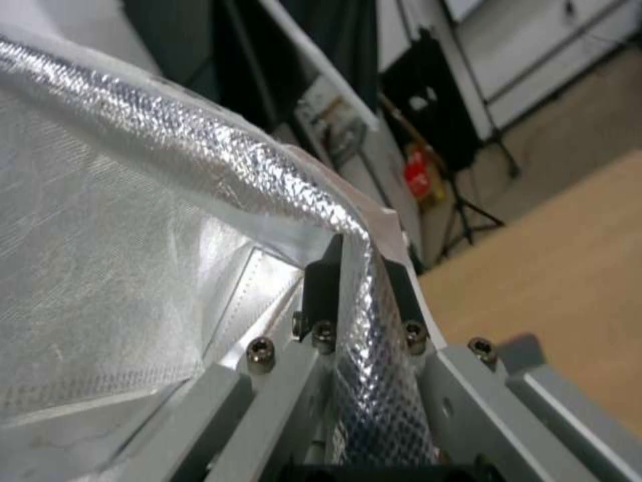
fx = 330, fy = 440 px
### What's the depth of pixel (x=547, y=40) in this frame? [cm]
Close to 213.5 centimetres.

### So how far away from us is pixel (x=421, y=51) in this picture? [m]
2.229 metres or so.

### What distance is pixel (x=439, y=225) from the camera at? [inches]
The camera is 85.9 inches from pixel (x=439, y=225).

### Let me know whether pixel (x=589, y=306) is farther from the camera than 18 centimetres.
Yes

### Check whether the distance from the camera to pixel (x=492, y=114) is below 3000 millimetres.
Yes

